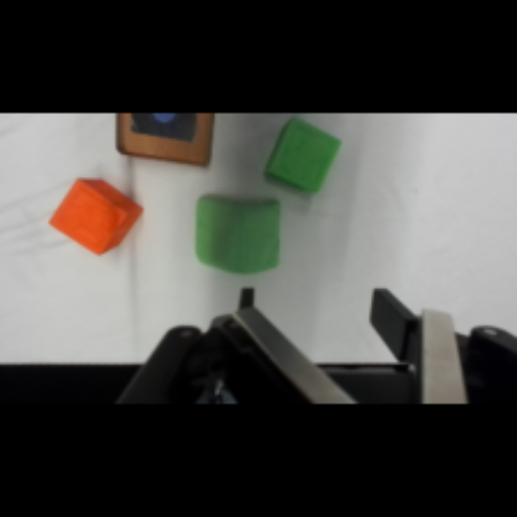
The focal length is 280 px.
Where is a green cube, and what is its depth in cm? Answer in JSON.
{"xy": [303, 155], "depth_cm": 27.7}
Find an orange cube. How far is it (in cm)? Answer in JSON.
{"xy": [93, 213], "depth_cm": 27.4}
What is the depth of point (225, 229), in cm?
30.2
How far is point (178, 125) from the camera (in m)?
0.271
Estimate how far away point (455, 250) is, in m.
0.378
